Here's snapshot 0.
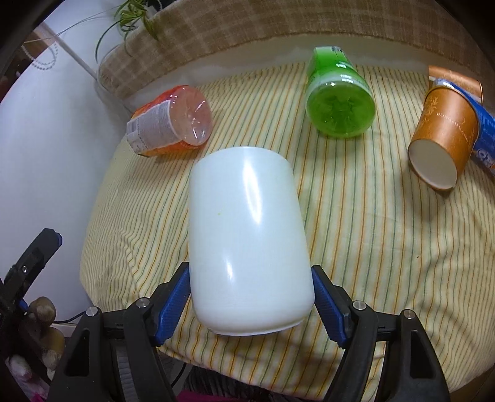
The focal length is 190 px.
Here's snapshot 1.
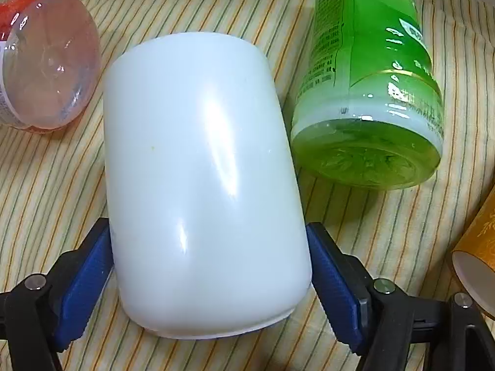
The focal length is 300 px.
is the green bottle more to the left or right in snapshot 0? Right.
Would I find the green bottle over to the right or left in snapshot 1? Right.
